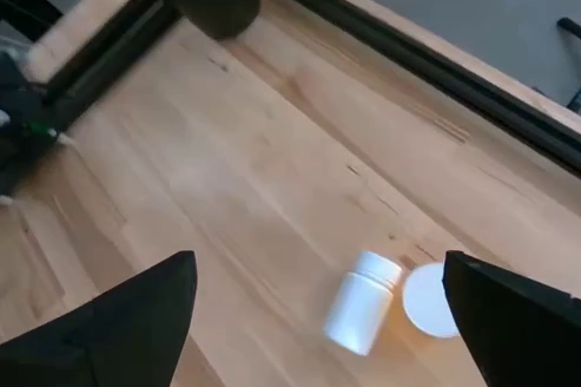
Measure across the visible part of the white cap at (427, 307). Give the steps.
Actual span ≈ 4.3 cm
Edges: (418, 266), (434, 337)
Span in pixels = √((434 − 418)² + (337 − 266)²) = 73 px
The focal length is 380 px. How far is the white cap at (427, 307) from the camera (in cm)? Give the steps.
Distance from the camera = focal length × actual span / span in pixels = 380 × 4.3 / 73 = 22.4 cm
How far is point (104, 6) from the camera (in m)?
0.540
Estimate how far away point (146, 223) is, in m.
0.402
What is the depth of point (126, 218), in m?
0.412
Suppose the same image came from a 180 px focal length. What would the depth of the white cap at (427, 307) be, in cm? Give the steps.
Distance from the camera = focal length × actual span / span in pixels = 180 × 4.3 / 73 = 10.6 cm
